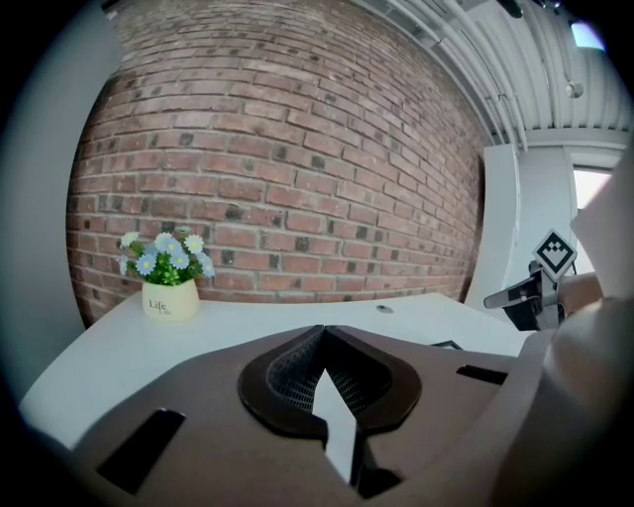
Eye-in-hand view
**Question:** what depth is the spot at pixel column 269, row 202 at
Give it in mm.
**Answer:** 360 mm

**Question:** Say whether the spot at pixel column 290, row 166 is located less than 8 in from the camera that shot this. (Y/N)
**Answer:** N

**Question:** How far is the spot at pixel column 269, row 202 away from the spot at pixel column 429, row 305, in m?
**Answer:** 0.680 m

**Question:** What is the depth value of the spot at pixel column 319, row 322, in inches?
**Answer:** 13.5 in

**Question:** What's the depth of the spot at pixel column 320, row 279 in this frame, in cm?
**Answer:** 45.4 cm

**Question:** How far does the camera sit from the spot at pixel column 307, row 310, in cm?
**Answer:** 38.9 cm

